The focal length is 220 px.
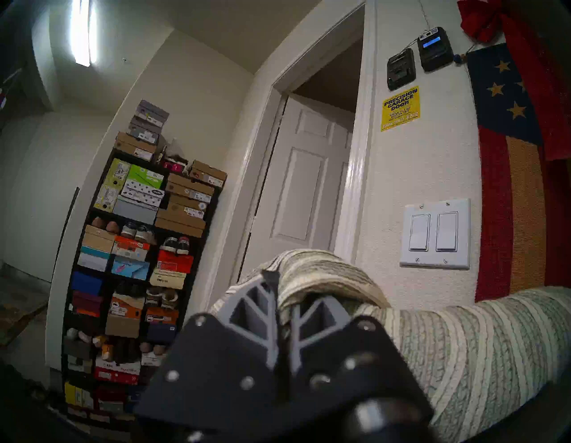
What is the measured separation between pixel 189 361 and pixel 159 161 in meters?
1.565

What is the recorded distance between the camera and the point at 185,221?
1351mm

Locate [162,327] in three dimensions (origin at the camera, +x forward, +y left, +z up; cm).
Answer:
(124.4, 75.2, -66.2)

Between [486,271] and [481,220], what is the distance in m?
0.085

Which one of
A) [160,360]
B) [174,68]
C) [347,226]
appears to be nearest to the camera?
[347,226]

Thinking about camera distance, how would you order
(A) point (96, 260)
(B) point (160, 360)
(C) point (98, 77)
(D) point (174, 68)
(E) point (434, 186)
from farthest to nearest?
(C) point (98, 77)
(D) point (174, 68)
(B) point (160, 360)
(A) point (96, 260)
(E) point (434, 186)

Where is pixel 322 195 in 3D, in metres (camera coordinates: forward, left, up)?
(1.333, -0.242, 0.156)

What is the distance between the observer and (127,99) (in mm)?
1416

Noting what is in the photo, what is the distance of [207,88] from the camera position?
5.863ft

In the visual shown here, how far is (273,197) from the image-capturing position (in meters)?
1.275

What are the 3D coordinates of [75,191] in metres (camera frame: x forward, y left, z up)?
(2.841, 3.249, 0.453)

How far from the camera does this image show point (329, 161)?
1385 mm

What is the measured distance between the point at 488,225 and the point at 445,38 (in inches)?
18.50

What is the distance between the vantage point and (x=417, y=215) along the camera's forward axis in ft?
1.235

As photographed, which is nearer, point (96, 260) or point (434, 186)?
point (434, 186)

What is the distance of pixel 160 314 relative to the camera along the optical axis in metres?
1.246

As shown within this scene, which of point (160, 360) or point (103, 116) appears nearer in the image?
point (160, 360)

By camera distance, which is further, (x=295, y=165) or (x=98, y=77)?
(x=98, y=77)

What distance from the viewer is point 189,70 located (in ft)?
5.629

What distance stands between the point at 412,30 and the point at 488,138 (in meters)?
0.478

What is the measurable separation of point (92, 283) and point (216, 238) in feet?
2.475

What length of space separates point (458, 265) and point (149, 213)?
1436 millimetres

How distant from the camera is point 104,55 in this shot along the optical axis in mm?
1972
